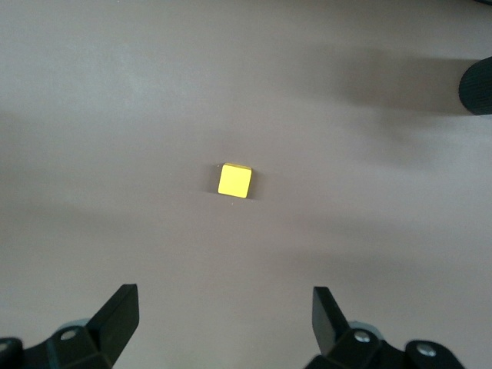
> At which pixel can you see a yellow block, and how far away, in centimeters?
<234, 181>, 51 cm
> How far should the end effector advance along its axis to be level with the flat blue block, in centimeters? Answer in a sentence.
I don't see the flat blue block anywhere in the frame.
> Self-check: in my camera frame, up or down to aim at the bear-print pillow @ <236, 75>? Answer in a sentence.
There isn't a bear-print pillow in this view.
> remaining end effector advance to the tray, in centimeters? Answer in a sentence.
I can't find the tray in this picture.
